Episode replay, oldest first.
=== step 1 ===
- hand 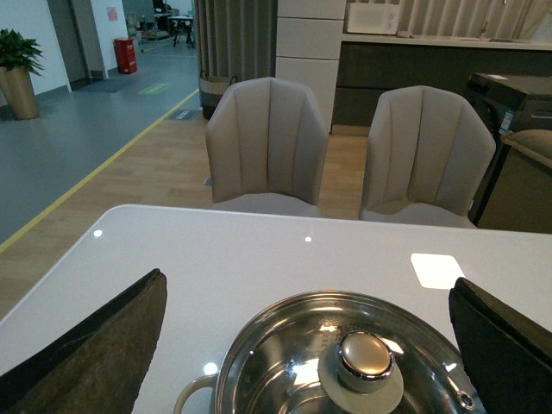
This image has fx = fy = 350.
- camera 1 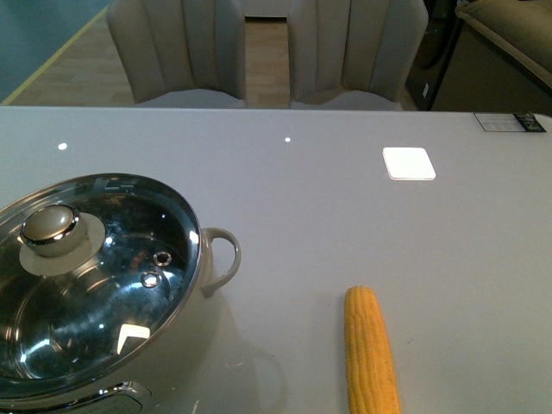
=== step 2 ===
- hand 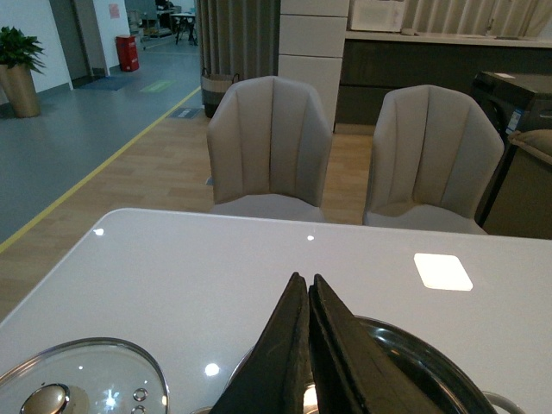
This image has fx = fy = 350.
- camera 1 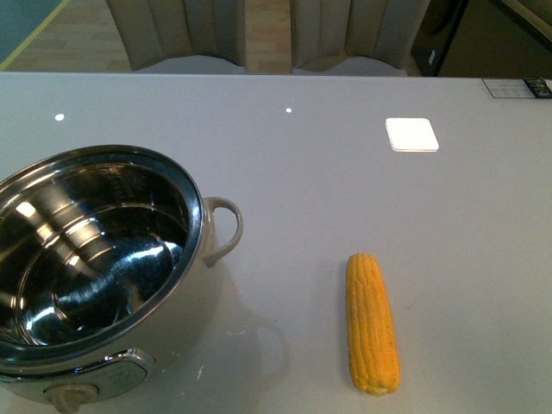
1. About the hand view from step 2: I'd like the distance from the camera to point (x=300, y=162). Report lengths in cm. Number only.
139.7
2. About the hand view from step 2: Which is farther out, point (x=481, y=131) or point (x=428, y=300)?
point (x=481, y=131)
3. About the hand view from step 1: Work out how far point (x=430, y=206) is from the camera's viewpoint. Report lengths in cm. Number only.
146.6
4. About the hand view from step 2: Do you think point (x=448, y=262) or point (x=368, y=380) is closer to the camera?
point (x=368, y=380)
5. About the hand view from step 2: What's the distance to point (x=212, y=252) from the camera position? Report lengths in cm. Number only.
68.1
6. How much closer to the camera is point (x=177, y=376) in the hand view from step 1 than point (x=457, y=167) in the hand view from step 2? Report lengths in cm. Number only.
89.6
